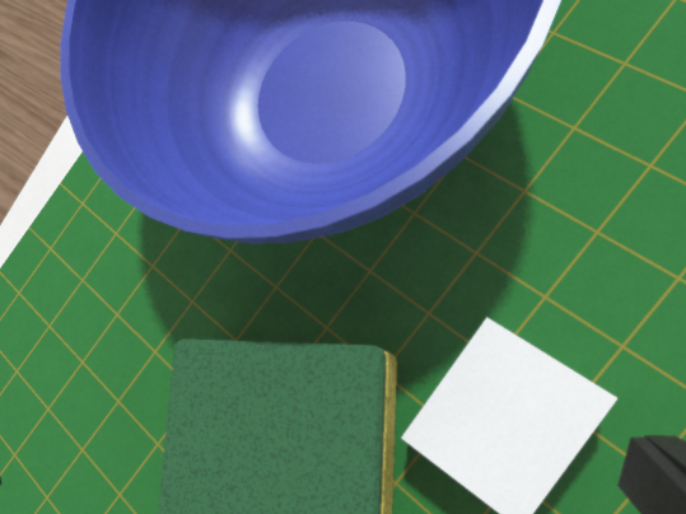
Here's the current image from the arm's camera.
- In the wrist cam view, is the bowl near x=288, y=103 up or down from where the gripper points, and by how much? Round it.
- up 0.06 meters
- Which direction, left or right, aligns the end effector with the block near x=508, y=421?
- right
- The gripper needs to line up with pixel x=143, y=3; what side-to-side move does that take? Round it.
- left 0.05 meters
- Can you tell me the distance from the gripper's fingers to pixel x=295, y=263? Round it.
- 0.09 meters
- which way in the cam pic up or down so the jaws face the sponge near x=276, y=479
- down
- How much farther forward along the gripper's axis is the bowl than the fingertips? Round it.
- 0.11 meters
